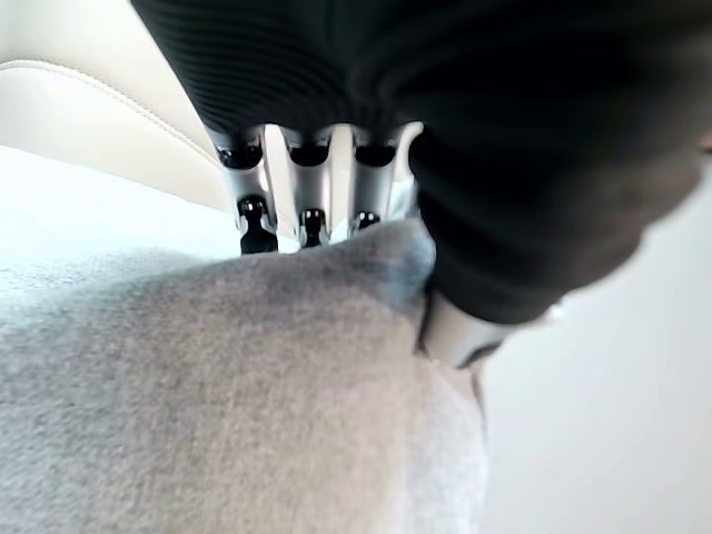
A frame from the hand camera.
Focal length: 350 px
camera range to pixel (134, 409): 8cm.
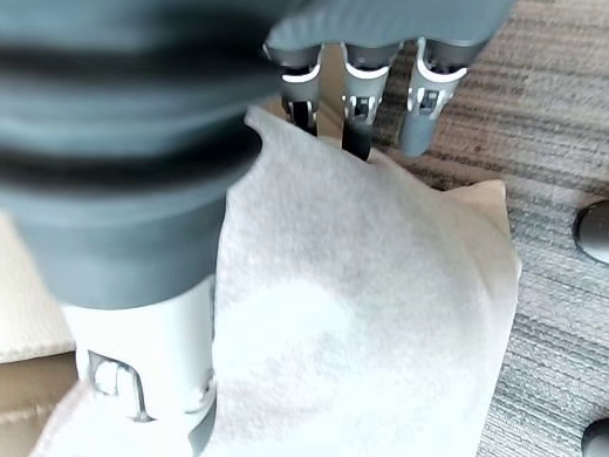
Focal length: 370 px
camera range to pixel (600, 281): 40cm.
